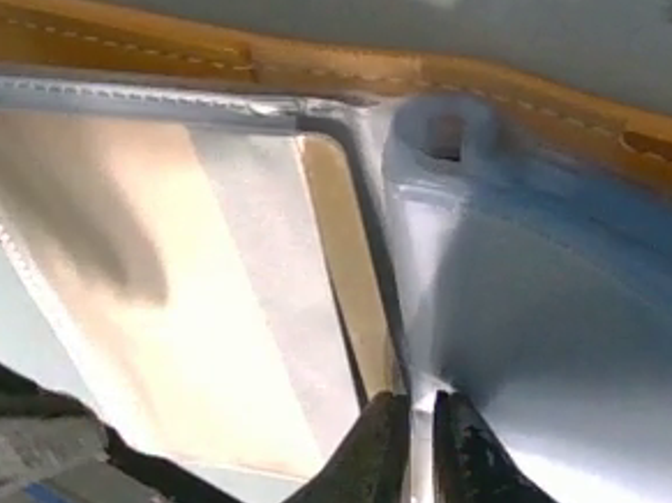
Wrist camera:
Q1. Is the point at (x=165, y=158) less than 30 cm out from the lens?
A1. Yep

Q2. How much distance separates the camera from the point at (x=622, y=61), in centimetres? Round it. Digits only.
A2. 10

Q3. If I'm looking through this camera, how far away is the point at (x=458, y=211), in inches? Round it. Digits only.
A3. 4

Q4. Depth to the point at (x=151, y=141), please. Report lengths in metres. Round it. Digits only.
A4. 0.13

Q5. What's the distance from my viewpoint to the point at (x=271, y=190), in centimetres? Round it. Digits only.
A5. 12

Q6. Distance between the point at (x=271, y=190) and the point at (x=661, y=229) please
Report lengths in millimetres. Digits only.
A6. 49

